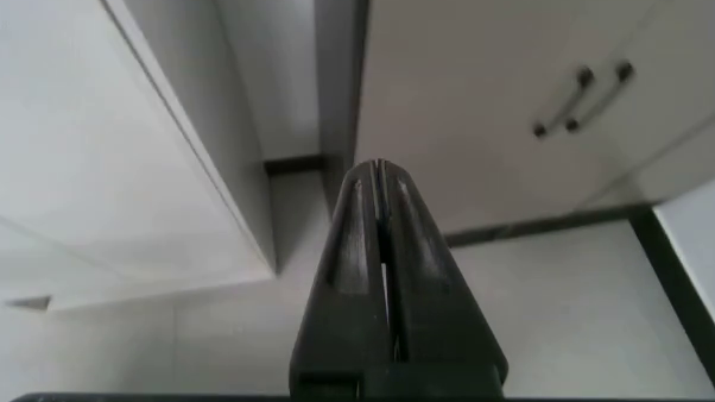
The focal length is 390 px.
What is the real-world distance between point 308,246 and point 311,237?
0.025 metres

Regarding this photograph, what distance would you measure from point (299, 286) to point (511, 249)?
1.716 feet

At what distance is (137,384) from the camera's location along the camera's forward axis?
2.565 ft

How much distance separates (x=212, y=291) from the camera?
86.6cm

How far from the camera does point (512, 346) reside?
0.882 meters

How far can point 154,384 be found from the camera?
78.4 cm

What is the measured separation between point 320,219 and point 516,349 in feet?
1.760

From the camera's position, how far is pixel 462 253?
3.179 feet

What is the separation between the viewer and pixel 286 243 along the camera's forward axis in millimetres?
921

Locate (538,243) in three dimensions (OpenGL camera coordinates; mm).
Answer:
(456, -106, -988)

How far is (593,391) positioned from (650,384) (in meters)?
0.139

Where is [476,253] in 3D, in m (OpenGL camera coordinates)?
(0.295, -0.131, -0.971)

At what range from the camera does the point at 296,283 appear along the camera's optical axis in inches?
35.16

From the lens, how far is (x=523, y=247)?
3.192ft

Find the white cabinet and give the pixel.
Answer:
[150,161]
